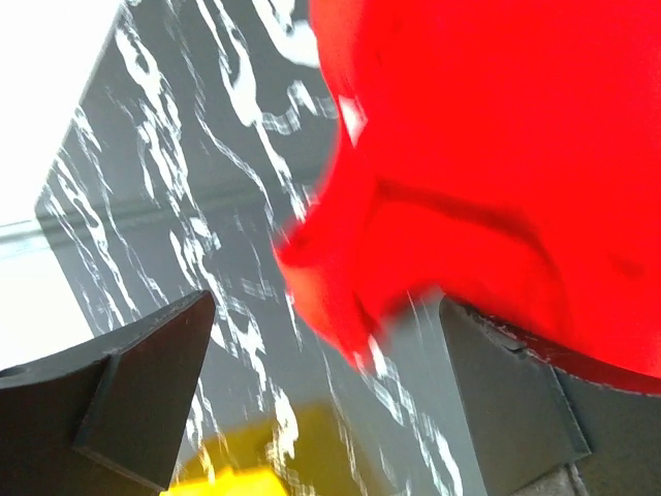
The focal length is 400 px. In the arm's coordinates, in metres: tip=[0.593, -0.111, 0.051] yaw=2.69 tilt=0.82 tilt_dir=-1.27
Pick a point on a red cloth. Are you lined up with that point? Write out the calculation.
Red cloth: at (497, 183)
Where the gripper would land if it went straight down: (361, 284)
Gap right in the picture: about 0.048 m
Gap up in the picture: about 0.045 m
Picture right, in the arm's axes = (cos(yaw), sin(yaw)) = (cos(2.69), sin(2.69)) = (-0.900, 0.436)
Picture up, in the arm's axes = (-sin(yaw), cos(yaw)) = (-0.436, -0.900)
Move = gap right * picture right + gap up * picture up = 0.048 * (-0.900, 0.436) + 0.045 * (-0.436, -0.900) = (-0.063, -0.020) m
Goal = tip + move = (0.593, -0.111) + (-0.063, -0.020) = (0.530, -0.131) m
Distance to move = sqrt((-0.063)^2 + (-0.020)^2) = 0.066 m
Lined up (within 0.02 m)? 0.066 >= 0.02, so no
